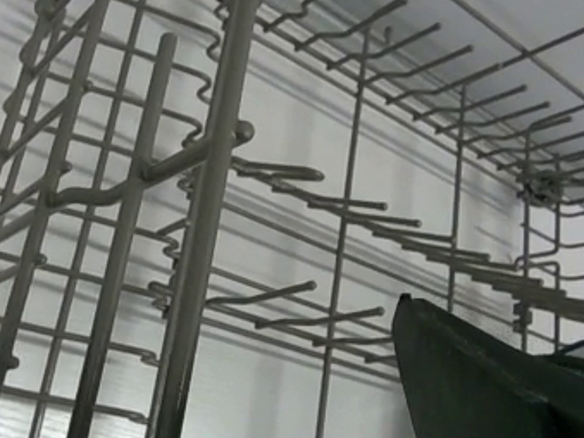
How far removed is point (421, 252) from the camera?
0.522 m

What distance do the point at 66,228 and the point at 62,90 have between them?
0.077 m

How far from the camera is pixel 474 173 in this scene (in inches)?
23.24

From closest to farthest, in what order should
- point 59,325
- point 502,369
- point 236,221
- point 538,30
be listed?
point 502,369 → point 59,325 → point 236,221 → point 538,30

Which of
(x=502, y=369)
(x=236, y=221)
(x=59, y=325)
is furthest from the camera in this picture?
(x=236, y=221)

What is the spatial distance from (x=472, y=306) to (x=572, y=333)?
14.2cm

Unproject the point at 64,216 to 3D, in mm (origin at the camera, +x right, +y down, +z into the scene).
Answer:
(-119, -1, 344)

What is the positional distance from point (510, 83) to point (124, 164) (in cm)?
38.4

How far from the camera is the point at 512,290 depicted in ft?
1.881

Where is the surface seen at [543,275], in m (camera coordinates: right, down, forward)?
(0.224, 0.050, 0.629)

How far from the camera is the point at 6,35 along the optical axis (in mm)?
349

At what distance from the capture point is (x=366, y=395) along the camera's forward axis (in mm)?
457

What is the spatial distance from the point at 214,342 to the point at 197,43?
184 millimetres

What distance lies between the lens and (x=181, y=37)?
0.413 m

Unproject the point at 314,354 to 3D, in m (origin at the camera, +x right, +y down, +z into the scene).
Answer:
(0.013, 0.086, 0.432)

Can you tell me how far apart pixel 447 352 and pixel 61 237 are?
0.878ft

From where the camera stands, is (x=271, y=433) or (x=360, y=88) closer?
(x=271, y=433)

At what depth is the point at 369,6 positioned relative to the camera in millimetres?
538

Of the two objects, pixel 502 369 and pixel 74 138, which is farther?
pixel 74 138

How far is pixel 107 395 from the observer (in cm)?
34.0

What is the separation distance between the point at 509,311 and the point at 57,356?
1.280 feet

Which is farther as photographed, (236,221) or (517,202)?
(517,202)

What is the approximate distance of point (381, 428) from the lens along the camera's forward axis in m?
0.460
